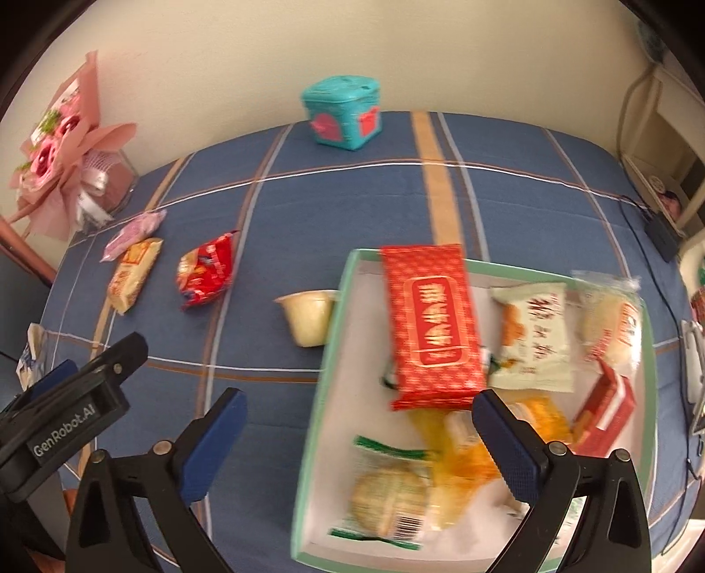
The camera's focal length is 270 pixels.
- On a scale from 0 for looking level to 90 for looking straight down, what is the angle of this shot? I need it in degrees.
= 61
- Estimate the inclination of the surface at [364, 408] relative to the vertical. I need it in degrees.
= 89
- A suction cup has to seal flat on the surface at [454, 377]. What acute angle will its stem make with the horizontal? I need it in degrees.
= 88
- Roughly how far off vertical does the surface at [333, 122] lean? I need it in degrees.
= 4
